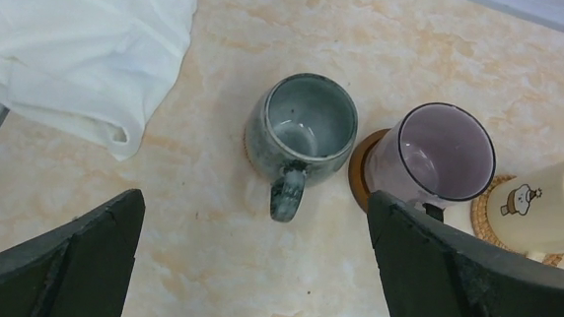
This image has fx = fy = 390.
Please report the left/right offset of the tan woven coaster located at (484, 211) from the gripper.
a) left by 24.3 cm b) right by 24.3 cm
b
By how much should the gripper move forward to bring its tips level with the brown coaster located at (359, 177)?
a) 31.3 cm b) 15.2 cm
b
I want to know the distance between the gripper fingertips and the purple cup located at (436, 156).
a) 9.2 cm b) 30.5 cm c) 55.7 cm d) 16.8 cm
b
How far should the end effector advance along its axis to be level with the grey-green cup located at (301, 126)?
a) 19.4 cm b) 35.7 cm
a
